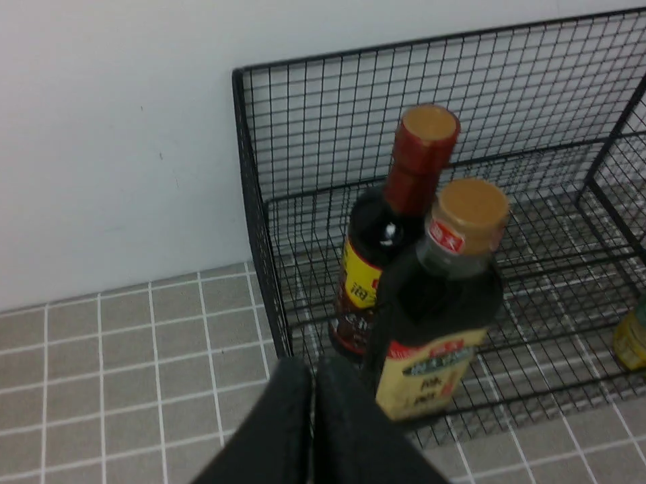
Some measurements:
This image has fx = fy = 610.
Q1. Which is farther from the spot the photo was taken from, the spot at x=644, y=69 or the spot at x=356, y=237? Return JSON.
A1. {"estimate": "spot at x=644, y=69"}

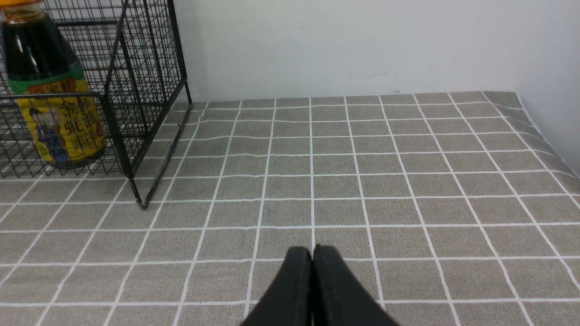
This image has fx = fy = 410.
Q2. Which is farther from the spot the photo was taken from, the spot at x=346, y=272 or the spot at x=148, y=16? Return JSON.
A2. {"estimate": "spot at x=148, y=16"}

